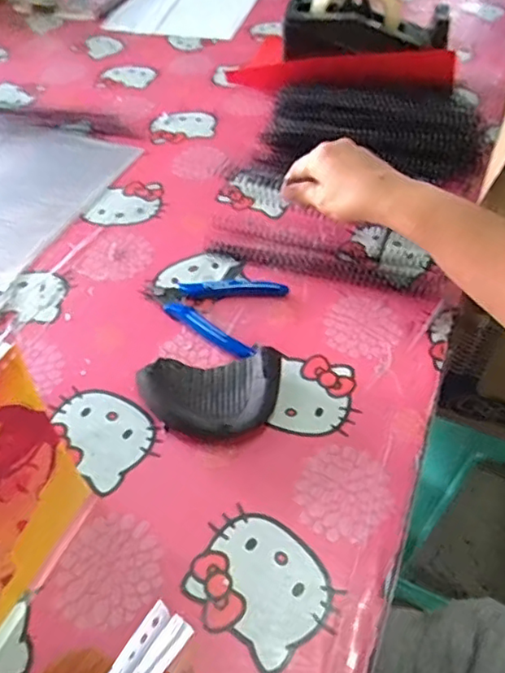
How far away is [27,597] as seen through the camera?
357 mm

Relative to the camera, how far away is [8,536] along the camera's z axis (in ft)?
1.103

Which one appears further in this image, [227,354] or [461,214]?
[227,354]

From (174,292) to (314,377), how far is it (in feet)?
0.480

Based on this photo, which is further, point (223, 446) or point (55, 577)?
point (223, 446)

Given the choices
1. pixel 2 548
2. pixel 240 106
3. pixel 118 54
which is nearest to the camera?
pixel 2 548

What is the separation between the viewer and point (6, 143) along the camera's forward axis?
696 mm

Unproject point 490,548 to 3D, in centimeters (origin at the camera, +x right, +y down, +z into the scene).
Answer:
(47.4, 42.1, 122.4)

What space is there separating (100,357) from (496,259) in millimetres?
305

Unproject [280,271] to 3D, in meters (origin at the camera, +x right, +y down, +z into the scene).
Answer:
(0.025, -0.058, 0.537)

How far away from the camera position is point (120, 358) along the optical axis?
480 millimetres

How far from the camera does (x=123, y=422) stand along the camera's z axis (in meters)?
0.438

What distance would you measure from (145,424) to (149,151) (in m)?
0.371

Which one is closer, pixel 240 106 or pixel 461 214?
pixel 461 214

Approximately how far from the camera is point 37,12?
3.244 ft

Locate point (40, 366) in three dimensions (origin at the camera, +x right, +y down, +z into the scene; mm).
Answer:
(-168, 23, 474)

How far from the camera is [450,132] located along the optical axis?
62.6cm

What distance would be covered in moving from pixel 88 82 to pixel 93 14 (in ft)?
0.775

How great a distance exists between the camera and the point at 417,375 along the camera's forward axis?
46.7 cm

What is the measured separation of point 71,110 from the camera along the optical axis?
755 millimetres

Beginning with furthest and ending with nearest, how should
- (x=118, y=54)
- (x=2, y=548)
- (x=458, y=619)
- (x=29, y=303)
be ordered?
(x=118, y=54), (x=29, y=303), (x=458, y=619), (x=2, y=548)

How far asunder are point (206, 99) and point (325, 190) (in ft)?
1.195
